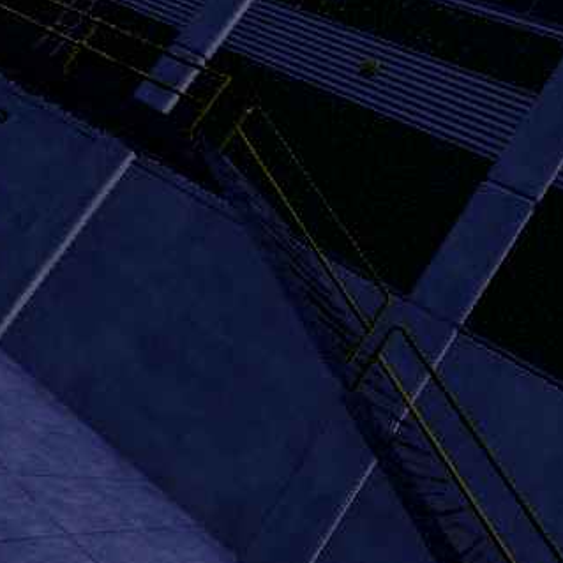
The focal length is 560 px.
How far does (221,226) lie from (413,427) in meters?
5.45

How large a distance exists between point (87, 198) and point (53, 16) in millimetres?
6079

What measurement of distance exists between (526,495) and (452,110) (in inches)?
270

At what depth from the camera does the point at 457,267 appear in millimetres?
8976

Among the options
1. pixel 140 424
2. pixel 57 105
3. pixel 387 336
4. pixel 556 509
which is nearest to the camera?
pixel 387 336

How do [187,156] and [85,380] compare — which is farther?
[85,380]

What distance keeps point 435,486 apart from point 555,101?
6793 millimetres

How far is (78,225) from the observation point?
1274cm

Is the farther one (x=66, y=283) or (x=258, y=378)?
(x=66, y=283)

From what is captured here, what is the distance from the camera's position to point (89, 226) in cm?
1279

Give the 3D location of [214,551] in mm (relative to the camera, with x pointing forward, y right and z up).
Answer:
(8758, -975, -4160)

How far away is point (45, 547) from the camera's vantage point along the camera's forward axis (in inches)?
256

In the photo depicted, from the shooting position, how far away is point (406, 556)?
7954 mm

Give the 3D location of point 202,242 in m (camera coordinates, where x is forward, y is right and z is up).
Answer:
(11.48, -1.46, 0.72)

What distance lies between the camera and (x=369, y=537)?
827 centimetres

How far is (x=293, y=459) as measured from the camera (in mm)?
9180

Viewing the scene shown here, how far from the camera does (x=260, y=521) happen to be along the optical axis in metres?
9.04

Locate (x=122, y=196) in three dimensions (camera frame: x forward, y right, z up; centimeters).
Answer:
(1272, -322, 174)

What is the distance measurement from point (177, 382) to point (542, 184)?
7257 mm

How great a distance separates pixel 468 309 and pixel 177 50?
894 centimetres

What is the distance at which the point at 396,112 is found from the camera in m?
10.8

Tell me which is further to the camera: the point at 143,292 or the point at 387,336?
the point at 143,292

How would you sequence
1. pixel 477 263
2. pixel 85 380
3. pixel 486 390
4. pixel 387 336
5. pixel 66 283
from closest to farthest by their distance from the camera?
pixel 387 336, pixel 486 390, pixel 477 263, pixel 85 380, pixel 66 283
